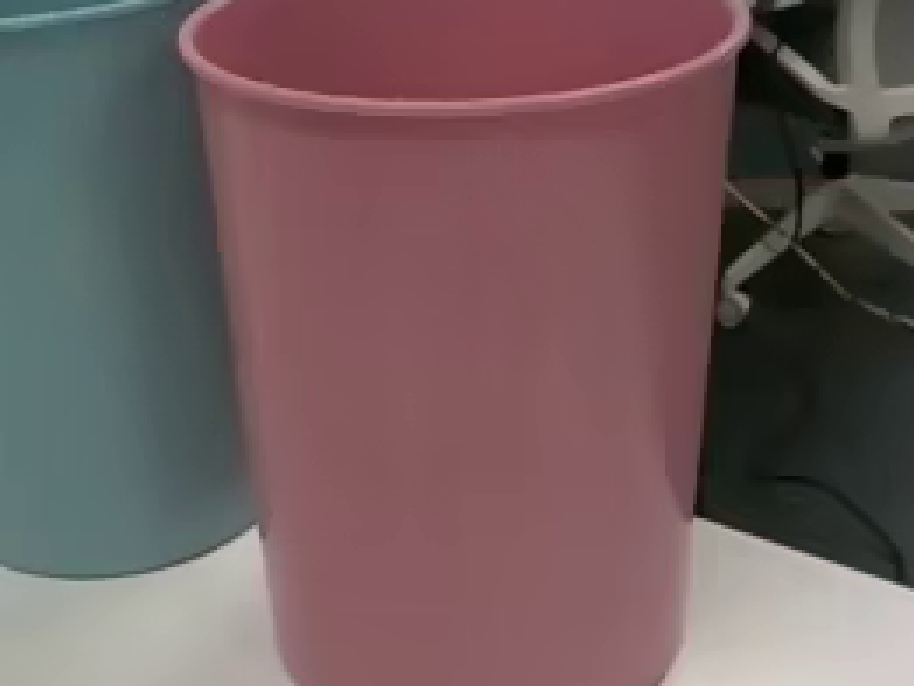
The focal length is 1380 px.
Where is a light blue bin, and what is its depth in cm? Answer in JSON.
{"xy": [33, 239], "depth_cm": 46.4}
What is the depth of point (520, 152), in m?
0.337
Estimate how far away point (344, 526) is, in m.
0.415
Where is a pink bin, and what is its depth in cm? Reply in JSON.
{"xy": [474, 327], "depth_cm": 36.4}
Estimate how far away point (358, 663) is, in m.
0.444
